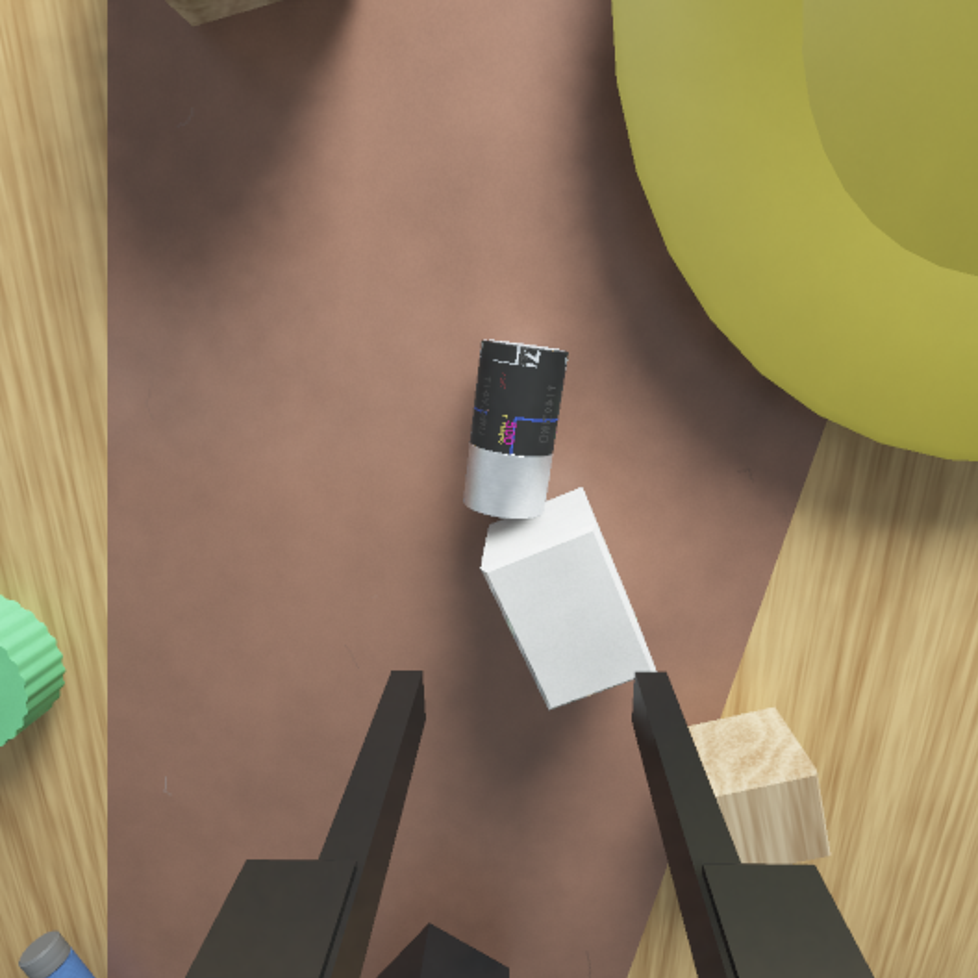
Is the battery on the gripper's line, within 4 centimetres?

No

depth of the block at pixel [564, 601]
In cm, please.

16.9 centimetres

Alignment to pixel [504, 545], two components please: lateral and vertical. In cm, please.

0.7 centimetres left / 2.9 centimetres up

Give me the in-plane correction for aiming the gripper at the cube at pixel [443, 967]. In cm, please.

3.4 centimetres left / 16.2 centimetres down

Is the cube at pixel [764, 788] to the gripper's left or to its right?

Right

Homework: in the wrist camera image, how far above or below the gripper axis is the cube at pixel [764, 788]? In cm, please.

5.2 centimetres down

